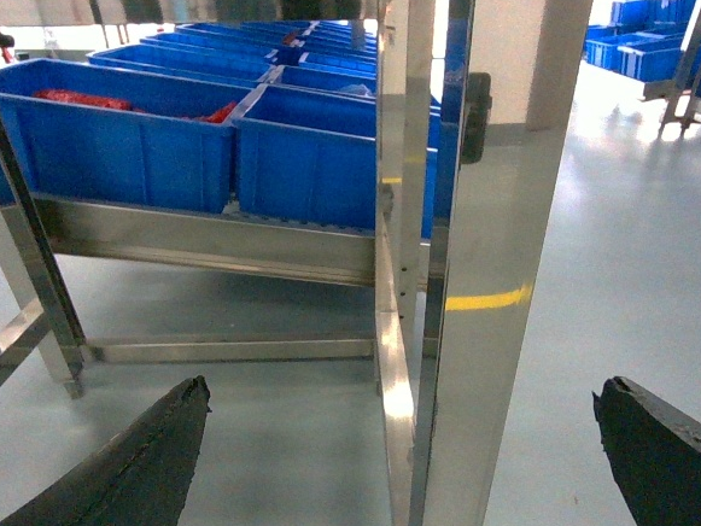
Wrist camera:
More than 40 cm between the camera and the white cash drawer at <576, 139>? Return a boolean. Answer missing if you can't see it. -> missing
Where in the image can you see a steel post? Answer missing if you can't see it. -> <491, 344>
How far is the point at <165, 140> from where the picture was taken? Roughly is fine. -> 82 cm, roughly.
